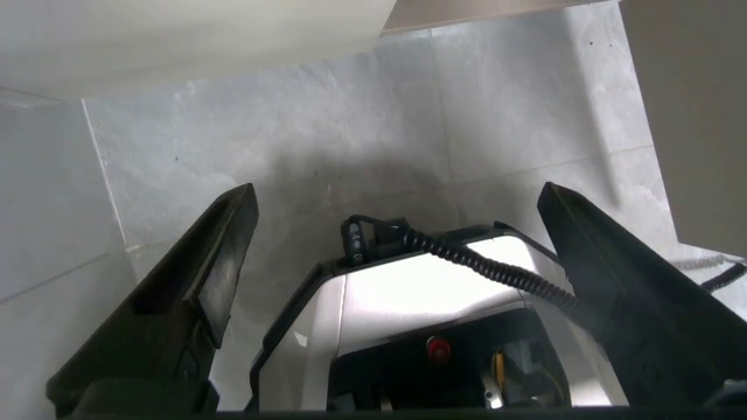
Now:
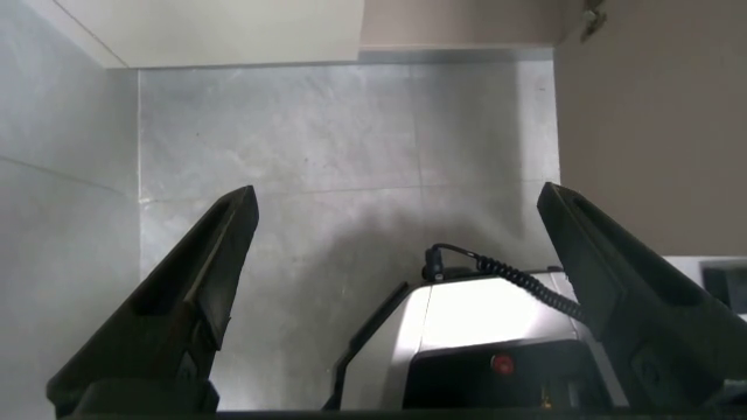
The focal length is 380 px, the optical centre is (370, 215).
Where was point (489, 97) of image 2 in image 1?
[529, 61]
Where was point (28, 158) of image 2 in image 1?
out of view
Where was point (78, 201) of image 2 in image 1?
[61, 301]
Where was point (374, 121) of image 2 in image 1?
[391, 112]
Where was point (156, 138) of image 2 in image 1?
[126, 169]
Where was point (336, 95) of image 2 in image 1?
[341, 82]
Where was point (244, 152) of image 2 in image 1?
[239, 172]
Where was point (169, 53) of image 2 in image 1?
[119, 84]
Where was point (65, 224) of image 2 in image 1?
[56, 340]
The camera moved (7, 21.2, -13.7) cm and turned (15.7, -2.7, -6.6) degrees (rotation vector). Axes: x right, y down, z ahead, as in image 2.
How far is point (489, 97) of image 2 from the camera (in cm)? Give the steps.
Same point in image 1: (529, 61)
Lens distortion: small
With the camera's turn undone = (529, 61) rotated by (-15.7, 2.7, 6.6) degrees = (550, 189)
Disparity in y = 189 - 97 = 92 px
Pixels from centre = 189 - 215 = -26 px
Depth = (focal length * move down - pixels from centre * move ahead) / disparity = (380 * 21.2 - (-26) * (-13.7)) / 92 = (8056 - 356.2) / 92 = 7699.8 / 92 = 83.7 cm
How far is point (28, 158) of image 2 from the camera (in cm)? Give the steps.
Same point in image 1: out of view, so can't triangulate
Depth by eye ~ 49.0 cm
